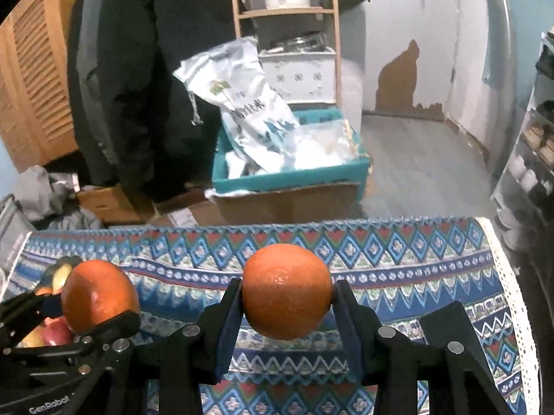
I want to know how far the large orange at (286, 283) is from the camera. 9.7 cm.
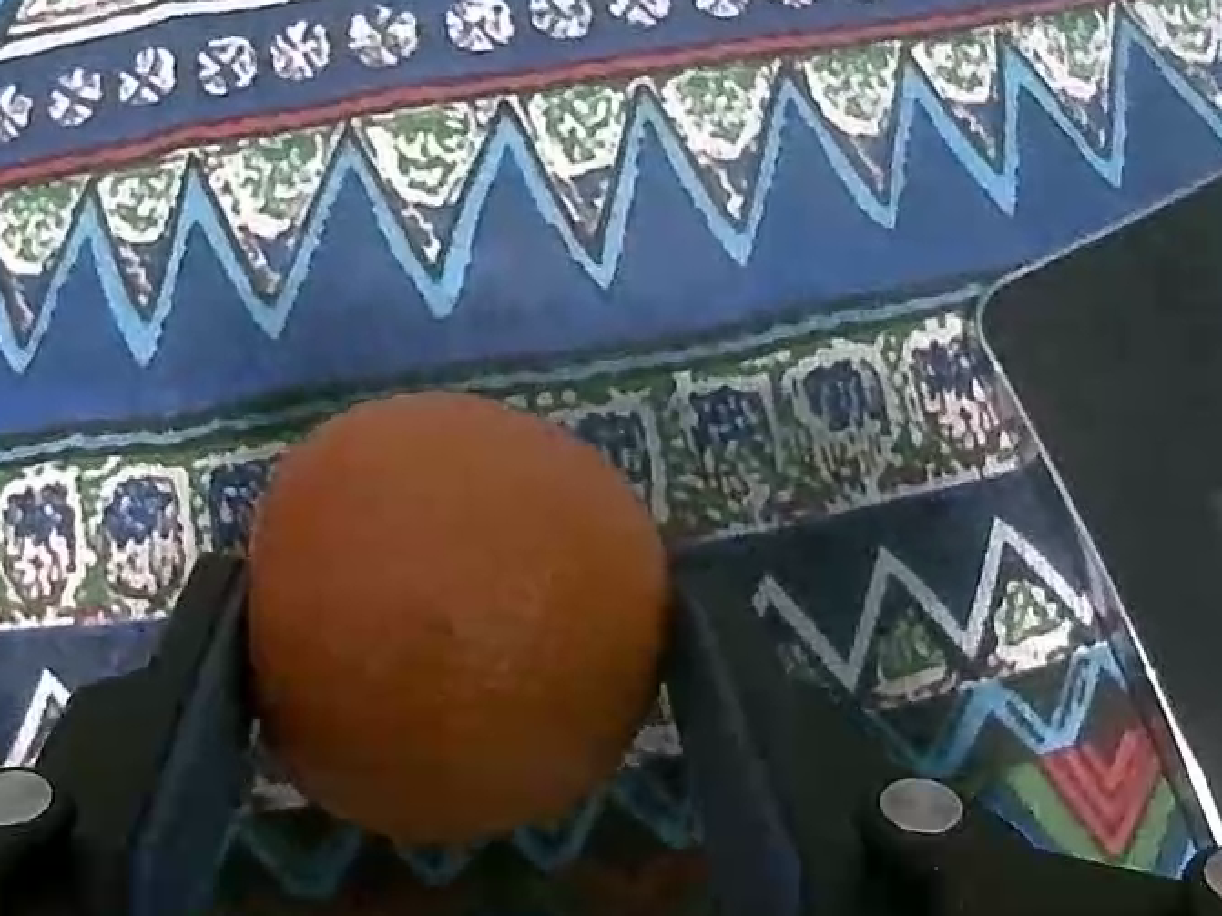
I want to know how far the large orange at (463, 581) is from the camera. 9.7 cm.
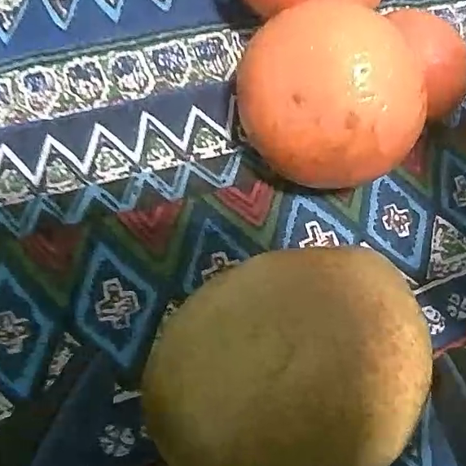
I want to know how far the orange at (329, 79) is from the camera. 13.8 cm.
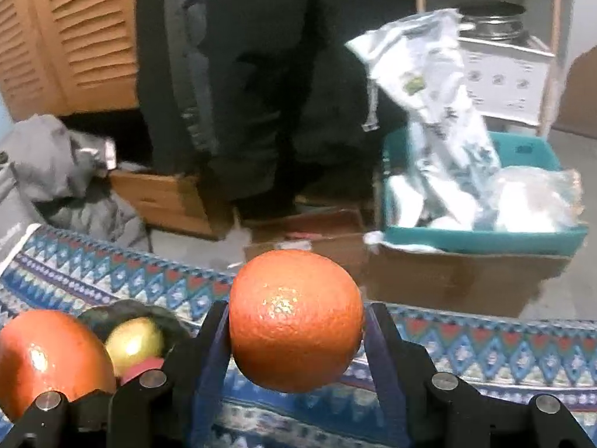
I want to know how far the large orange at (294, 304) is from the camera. 9.7 cm.
